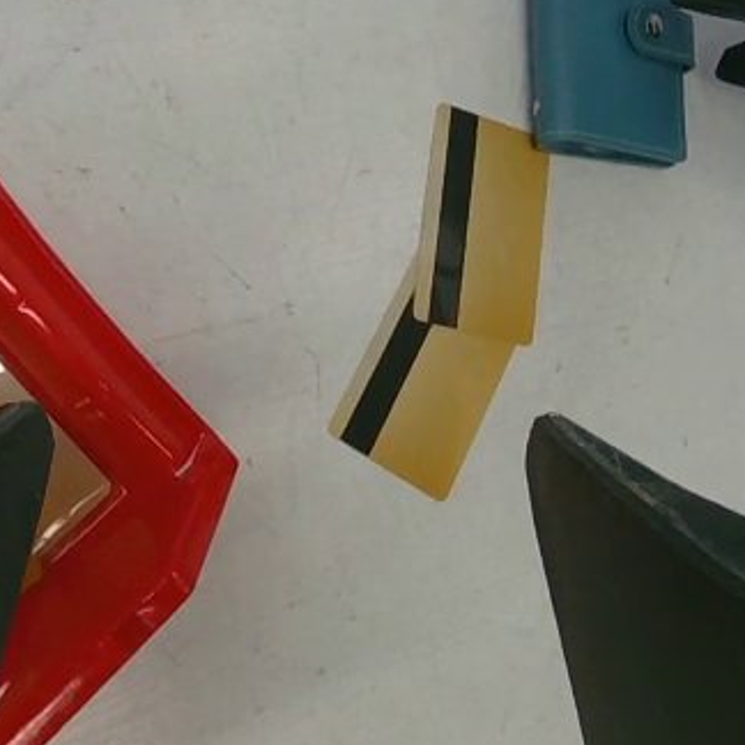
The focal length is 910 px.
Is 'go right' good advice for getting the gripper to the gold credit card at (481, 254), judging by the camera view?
Yes.

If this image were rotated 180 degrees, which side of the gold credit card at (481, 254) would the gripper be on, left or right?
Right.

